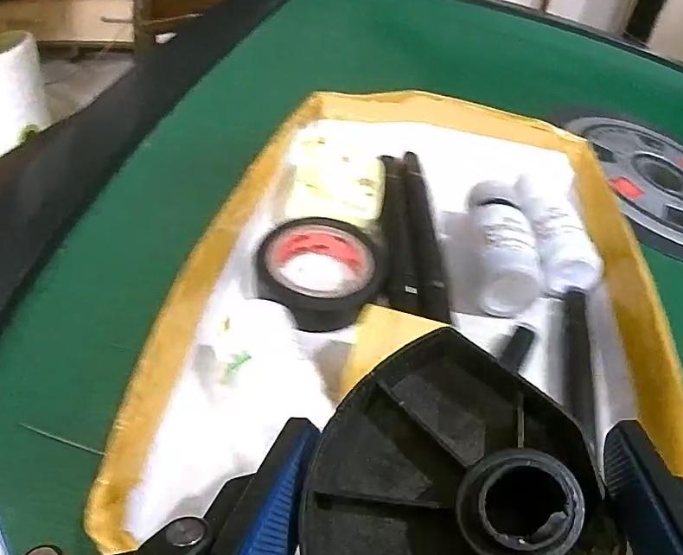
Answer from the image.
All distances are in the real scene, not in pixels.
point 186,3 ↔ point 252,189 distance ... 136.0 centimetres
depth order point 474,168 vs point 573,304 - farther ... point 474,168
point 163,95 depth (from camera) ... 36.7 centimetres
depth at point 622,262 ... 23.6 centimetres
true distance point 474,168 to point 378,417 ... 25.4 centimetres
